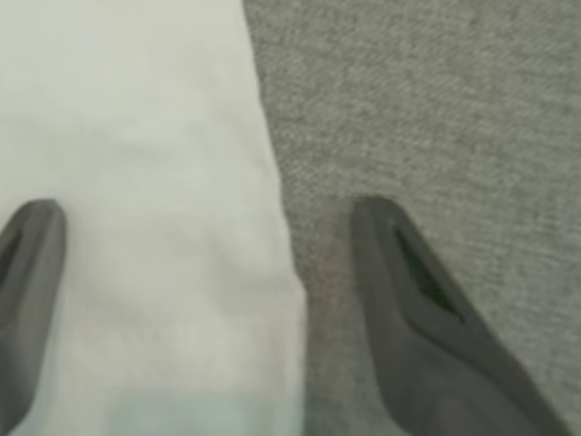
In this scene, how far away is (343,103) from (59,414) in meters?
0.06

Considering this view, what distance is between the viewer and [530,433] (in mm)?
76

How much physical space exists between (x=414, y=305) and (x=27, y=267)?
47mm

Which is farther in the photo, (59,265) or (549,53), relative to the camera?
(549,53)

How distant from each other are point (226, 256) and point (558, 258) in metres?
0.05

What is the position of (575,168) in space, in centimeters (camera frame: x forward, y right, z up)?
(11.2, 4.1, 0.7)

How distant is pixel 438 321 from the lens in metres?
0.09

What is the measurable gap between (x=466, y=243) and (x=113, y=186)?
50 millimetres

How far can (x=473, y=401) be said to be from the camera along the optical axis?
3.16 inches

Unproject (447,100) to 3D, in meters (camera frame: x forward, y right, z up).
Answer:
(0.110, 0.023, 0.017)

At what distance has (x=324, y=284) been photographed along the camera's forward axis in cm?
10.2

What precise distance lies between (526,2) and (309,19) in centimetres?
3.4

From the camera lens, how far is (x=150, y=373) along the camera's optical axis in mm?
95

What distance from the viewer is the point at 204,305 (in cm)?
9.8

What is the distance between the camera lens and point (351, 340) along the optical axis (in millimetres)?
103

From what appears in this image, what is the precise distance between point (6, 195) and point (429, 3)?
6.9 centimetres

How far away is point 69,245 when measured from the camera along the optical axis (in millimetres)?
95

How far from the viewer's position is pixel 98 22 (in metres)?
0.10

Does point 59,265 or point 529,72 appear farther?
point 529,72

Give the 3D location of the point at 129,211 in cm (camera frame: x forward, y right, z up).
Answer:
(9.6, -2.2, 0.1)
